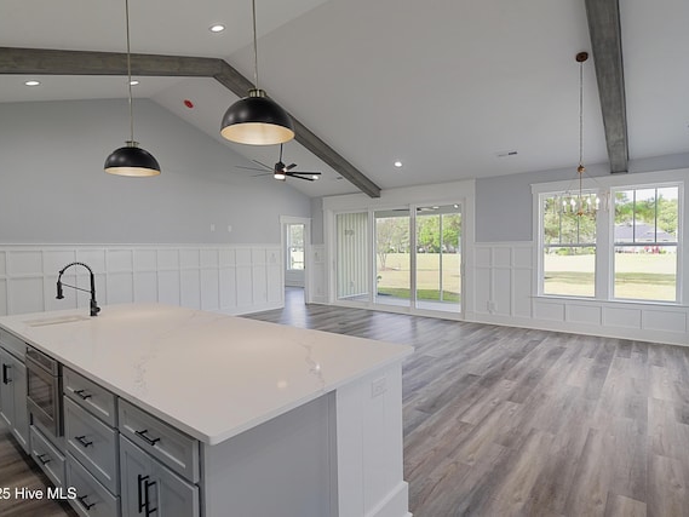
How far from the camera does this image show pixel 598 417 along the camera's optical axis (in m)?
3.17

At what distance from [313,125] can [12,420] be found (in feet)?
17.3

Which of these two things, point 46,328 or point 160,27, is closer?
point 46,328

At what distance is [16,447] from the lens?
2866 millimetres

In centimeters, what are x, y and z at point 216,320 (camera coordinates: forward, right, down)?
(279, -92, 45)

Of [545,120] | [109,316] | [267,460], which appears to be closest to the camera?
[267,460]

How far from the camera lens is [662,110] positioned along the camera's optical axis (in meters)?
4.53

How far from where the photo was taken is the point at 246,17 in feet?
13.0

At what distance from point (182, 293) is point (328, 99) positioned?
4.38 meters

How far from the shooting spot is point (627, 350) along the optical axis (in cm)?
513

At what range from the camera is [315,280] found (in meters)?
9.71

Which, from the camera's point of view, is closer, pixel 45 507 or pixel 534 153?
pixel 45 507

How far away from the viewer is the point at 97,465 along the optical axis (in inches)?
68.7

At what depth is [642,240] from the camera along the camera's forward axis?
223 inches

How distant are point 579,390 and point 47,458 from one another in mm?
4318

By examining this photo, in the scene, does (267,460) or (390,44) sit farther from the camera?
(390,44)

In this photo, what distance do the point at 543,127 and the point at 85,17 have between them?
529cm

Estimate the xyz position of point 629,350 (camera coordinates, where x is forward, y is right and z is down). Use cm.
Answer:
(513, 386, 125)

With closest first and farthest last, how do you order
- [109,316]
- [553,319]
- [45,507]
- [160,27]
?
[45,507] → [109,316] → [160,27] → [553,319]

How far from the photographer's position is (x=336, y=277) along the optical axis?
9.44m

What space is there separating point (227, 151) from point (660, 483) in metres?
7.94

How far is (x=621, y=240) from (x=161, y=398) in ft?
21.9

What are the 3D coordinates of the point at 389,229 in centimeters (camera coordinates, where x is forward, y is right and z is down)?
(854, 100, -64)
